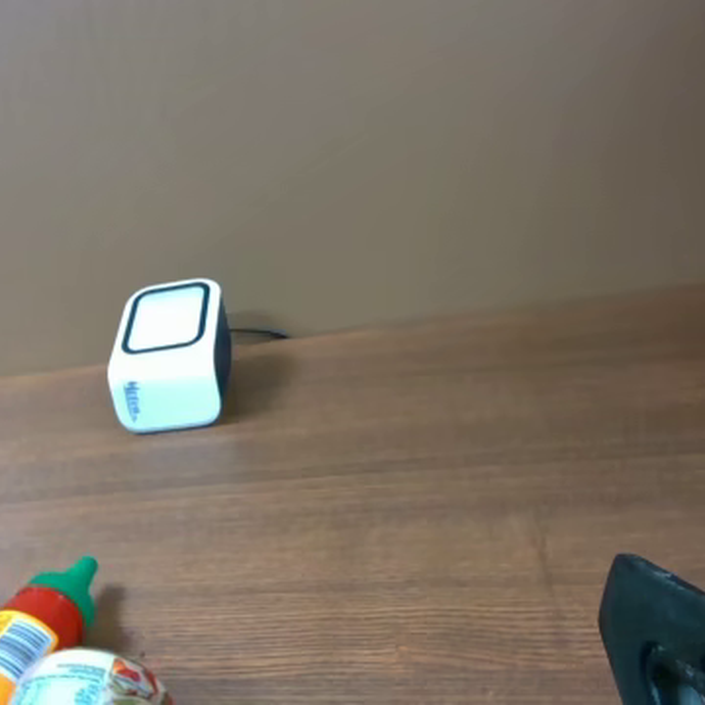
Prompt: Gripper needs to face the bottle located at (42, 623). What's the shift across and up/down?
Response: Jog 12.3 centimeters to the left and 17.5 centimeters down.

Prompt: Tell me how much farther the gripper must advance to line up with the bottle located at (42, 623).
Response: That'd be 15.0 centimeters.

